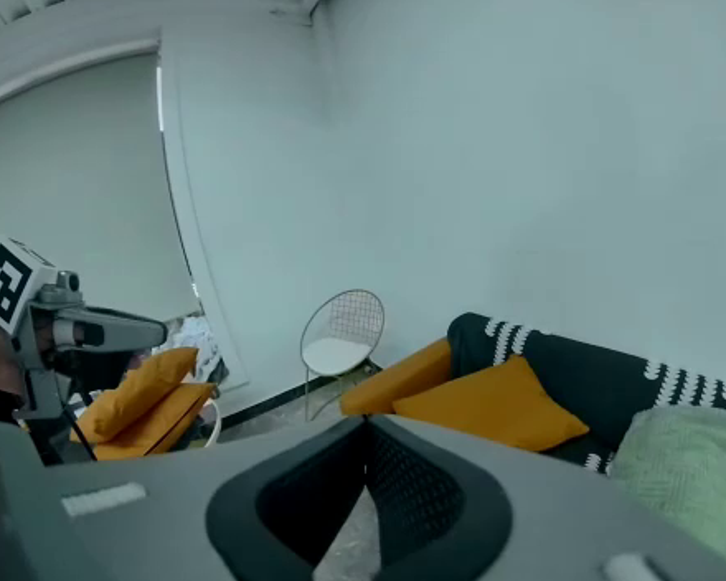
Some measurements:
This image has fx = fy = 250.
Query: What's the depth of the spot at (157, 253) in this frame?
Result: Depth: 1389 mm.
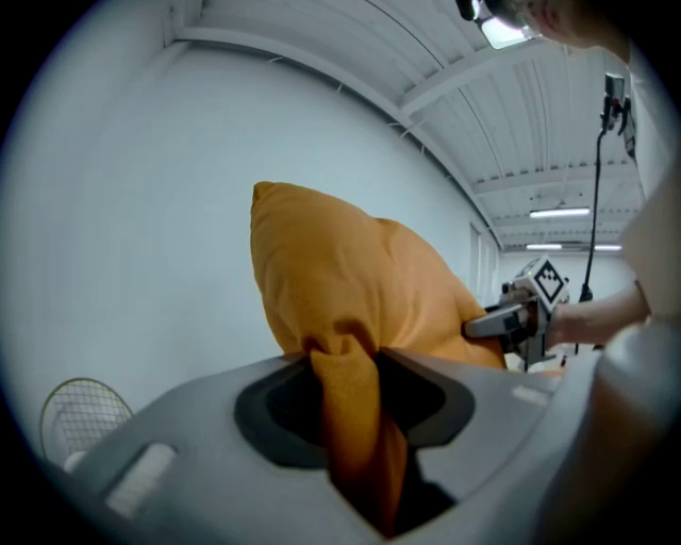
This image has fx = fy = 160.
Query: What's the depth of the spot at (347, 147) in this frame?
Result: Depth: 1087 mm.
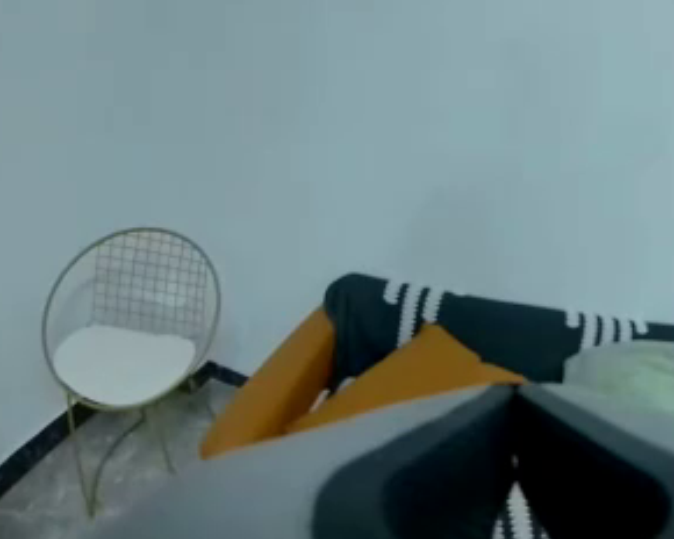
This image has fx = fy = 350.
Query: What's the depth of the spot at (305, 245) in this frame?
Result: Depth: 1428 mm.
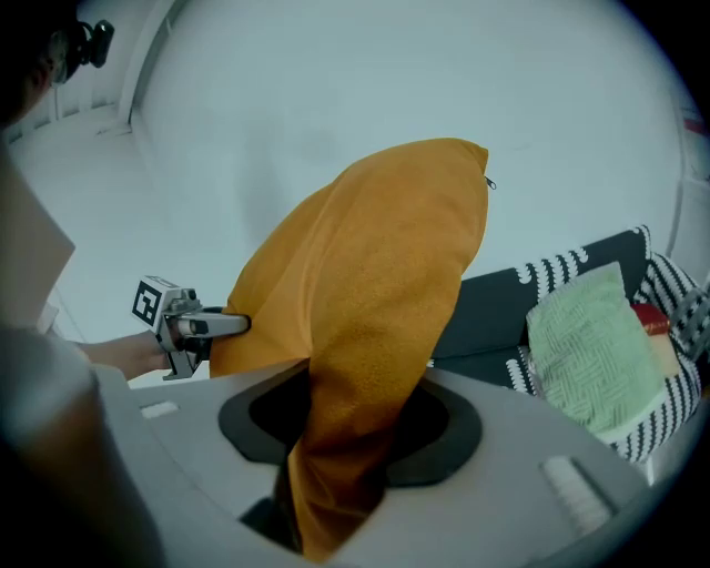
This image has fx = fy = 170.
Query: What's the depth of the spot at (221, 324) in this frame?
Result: Depth: 190 mm.
